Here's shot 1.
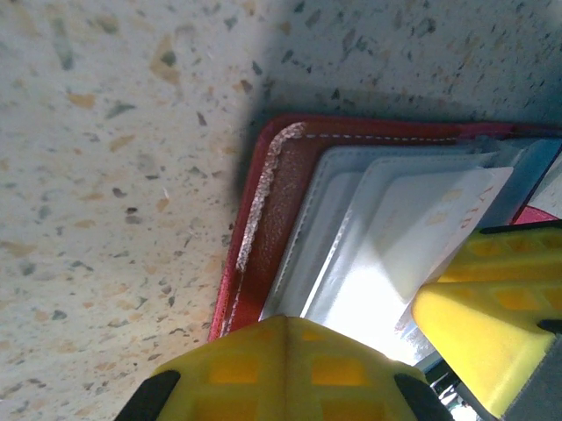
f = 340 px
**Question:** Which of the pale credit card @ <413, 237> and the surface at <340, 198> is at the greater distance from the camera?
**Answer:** The pale credit card @ <413, 237> is further.

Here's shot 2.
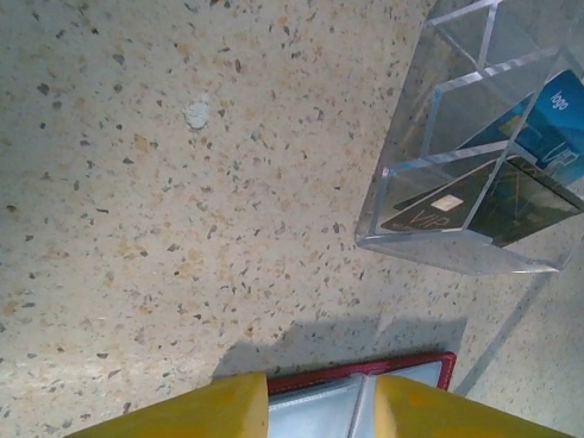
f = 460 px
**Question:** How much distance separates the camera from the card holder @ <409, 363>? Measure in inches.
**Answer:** The card holder @ <409, 363> sits about 9.1 in away.

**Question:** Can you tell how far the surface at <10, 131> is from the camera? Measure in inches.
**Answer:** Maybe 4.4 in.

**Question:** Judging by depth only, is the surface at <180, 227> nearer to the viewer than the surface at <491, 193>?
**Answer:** Yes.

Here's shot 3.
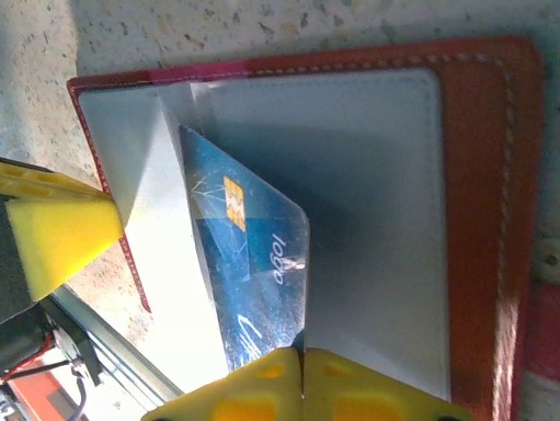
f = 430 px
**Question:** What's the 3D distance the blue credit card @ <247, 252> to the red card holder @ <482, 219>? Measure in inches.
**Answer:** The distance is about 2.2 in.

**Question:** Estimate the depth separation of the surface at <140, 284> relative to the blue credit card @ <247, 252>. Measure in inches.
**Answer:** Close to 3.8 in.

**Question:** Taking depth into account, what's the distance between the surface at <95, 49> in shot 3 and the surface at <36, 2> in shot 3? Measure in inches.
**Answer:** It comes to 1.5 in.

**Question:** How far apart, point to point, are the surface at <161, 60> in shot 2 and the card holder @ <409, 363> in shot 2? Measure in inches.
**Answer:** Roughly 7.2 in in a straight line.

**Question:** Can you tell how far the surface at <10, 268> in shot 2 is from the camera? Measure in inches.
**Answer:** About 4.7 in from the camera.

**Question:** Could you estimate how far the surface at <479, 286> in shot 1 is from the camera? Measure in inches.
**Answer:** Roughly 4.4 in.

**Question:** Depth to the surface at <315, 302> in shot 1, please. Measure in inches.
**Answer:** 3.6 in from the camera.

